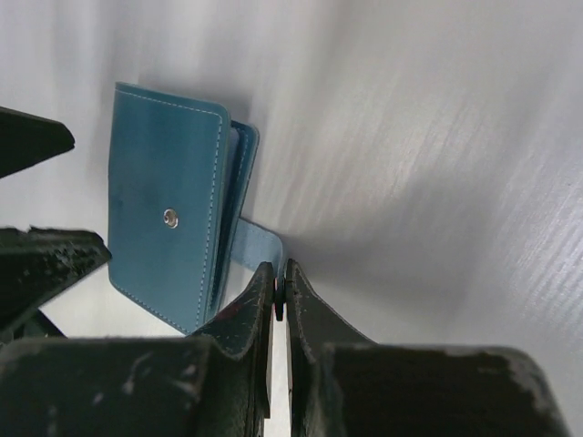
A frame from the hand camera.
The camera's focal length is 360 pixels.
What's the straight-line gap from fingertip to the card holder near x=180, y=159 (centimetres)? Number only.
6.3

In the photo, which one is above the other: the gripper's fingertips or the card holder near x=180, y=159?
the card holder near x=180, y=159

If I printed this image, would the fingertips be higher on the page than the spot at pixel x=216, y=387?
yes

